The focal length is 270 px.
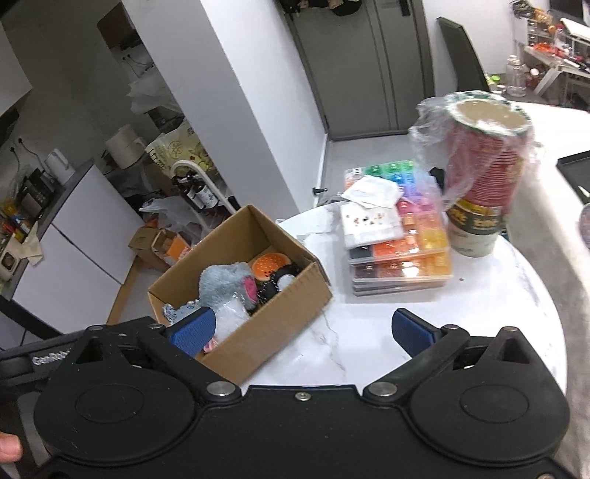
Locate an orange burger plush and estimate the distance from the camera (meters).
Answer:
(267,265), 0.383 meters

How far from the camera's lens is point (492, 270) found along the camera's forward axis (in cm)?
31.3

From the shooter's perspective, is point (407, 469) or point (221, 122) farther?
point (221, 122)

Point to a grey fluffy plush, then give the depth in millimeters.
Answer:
(221, 282), 327 millimeters

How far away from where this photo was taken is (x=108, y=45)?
123.4 centimetres

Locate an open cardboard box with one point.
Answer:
[280,317]

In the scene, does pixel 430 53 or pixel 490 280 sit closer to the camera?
pixel 490 280

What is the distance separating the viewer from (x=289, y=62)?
1210mm

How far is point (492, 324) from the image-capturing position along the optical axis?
10.72 inches

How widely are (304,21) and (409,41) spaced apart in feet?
2.02

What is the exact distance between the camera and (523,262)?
0.30 meters

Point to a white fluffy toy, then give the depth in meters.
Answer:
[230,318], 0.314 meters

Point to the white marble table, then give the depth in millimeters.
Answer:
[368,331], 325 millimeters

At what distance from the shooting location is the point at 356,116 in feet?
5.57

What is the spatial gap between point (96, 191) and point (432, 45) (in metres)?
2.19

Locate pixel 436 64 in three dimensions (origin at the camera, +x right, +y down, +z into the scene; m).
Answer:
(0.802, -1.076, 1.248)

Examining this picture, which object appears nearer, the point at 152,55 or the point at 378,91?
the point at 152,55

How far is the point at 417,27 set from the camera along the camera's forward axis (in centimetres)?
109.2

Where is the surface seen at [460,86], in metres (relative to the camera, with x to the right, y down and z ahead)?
(0.947, -0.944, 1.258)

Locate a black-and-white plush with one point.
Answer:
[278,285]

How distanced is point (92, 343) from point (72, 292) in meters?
1.64

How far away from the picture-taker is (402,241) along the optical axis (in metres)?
0.32

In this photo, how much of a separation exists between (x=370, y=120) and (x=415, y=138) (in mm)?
1623
